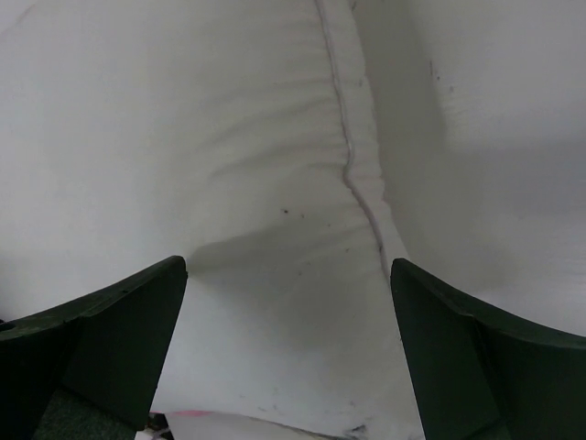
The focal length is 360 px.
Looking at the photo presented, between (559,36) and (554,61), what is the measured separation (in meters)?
0.01

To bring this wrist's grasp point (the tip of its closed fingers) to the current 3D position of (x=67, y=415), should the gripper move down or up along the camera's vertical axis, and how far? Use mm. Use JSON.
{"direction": "down", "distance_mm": 23}

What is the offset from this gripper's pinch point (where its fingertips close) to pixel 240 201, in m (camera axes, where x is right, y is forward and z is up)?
(-0.019, 0.000, 0.026)

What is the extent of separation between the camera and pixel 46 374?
0.227ft

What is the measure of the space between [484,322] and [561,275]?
0.659 ft

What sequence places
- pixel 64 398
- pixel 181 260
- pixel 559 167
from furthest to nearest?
pixel 559 167 → pixel 181 260 → pixel 64 398

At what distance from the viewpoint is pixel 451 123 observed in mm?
239

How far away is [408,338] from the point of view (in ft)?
0.41

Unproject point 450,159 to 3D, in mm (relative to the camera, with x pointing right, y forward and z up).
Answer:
(103, 247, 39)

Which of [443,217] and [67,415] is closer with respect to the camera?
[67,415]

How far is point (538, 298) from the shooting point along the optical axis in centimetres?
24.6

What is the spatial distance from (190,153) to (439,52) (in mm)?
173

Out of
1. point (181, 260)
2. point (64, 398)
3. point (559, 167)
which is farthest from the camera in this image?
point (559, 167)

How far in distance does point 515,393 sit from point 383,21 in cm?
24.3

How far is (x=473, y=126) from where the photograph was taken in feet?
0.77

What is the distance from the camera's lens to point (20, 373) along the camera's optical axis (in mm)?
63

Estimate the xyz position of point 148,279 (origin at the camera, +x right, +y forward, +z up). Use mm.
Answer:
(-48, 115, -20)

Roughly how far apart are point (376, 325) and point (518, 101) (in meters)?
0.17

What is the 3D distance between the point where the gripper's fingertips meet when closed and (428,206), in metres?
0.16

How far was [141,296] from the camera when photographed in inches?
4.27

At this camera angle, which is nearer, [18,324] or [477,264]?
[18,324]

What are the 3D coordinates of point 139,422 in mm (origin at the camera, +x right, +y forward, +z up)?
(-49, 109, -62)

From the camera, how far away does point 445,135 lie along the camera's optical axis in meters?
0.24

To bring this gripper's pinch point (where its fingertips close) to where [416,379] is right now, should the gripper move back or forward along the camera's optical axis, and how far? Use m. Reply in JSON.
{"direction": "back", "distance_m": 0.032}

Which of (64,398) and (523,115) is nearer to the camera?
(64,398)

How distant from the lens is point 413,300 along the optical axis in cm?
12.0

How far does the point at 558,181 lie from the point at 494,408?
0.655ft
